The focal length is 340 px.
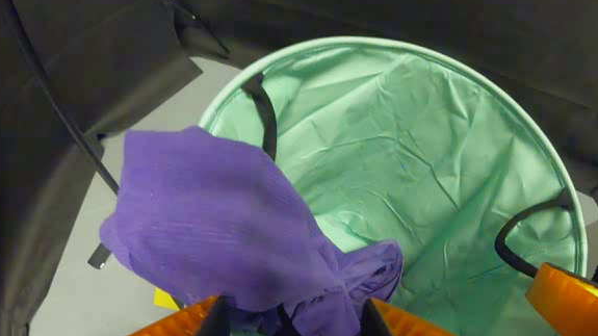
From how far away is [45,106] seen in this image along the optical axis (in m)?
0.528

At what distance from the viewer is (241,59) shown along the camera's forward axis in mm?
775

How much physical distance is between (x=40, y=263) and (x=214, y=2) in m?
0.798

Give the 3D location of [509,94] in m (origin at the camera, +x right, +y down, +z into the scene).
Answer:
(0.502, -0.199, 0.663)

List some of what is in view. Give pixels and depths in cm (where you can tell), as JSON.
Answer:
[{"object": "purple garment", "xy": [217, 214]}, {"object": "round mint-green laundry hamper", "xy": [424, 53], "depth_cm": 29.6}]

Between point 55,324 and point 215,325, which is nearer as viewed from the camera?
point 215,325

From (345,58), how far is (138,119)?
58.2 cm

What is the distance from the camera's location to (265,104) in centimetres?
26.9

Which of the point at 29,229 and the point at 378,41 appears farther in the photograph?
the point at 29,229

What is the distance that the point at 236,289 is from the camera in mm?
150

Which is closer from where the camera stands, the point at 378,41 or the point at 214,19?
the point at 378,41

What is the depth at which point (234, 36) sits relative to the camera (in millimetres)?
755

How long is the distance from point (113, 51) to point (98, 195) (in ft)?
1.187

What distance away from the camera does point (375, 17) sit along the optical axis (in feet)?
2.026

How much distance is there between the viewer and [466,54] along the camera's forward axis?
628mm

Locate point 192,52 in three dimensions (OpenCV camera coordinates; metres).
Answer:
(-0.273, -0.337, 0.779)

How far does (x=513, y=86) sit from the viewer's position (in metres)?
0.643

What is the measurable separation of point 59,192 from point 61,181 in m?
0.030
